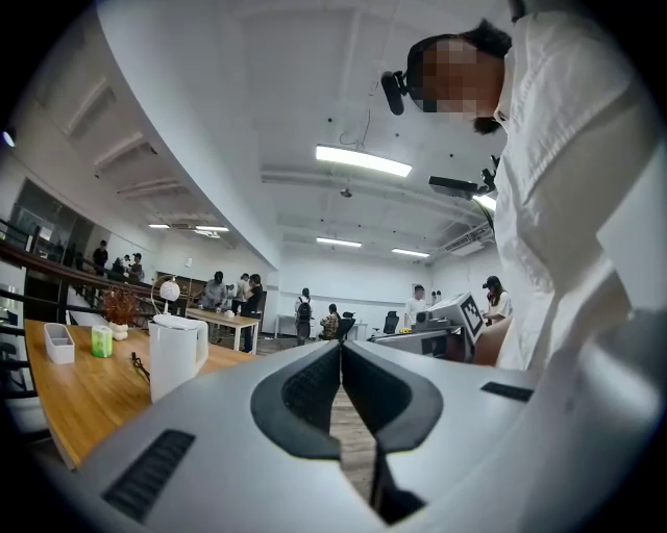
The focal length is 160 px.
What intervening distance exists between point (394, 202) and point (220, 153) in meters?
3.205

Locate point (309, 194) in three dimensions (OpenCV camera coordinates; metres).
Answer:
(-0.589, -1.624, 3.359)

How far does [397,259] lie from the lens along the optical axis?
552.0 cm

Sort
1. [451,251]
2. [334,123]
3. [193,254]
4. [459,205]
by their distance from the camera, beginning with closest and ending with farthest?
[334,123]
[459,205]
[451,251]
[193,254]

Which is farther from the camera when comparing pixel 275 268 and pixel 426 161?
pixel 275 268

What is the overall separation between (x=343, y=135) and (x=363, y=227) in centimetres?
257.0

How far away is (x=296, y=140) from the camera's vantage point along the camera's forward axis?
220.8 centimetres

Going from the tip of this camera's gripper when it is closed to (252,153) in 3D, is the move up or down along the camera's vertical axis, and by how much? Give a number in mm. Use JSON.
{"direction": "up", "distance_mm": 2017}

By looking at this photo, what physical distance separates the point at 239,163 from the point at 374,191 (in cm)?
254.9

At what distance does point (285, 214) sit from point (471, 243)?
5.102m

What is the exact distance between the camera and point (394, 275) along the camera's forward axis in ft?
17.628

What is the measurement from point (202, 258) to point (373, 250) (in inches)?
239.73

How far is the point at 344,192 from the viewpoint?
230.2 centimetres

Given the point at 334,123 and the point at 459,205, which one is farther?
the point at 459,205

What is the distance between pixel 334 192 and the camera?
321.1 centimetres

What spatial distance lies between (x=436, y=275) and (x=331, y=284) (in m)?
3.896

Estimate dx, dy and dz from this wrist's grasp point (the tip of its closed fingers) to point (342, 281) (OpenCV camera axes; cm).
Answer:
(23.7, 48.6, 507.5)

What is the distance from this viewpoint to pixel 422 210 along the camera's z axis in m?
3.390

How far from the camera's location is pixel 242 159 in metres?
2.023

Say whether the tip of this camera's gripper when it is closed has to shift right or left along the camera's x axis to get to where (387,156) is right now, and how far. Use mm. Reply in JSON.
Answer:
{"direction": "right", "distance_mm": 920}

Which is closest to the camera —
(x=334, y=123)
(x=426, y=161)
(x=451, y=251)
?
(x=334, y=123)

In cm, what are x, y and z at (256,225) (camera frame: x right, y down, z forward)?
(-166.6, -85.8, 310.0)

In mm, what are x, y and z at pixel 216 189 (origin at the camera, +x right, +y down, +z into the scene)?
(-1540, -983, 1638)

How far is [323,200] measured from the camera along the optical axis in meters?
3.514

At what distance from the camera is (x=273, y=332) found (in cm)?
456.3

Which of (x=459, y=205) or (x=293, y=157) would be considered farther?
(x=459, y=205)

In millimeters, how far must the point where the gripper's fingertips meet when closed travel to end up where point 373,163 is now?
2131
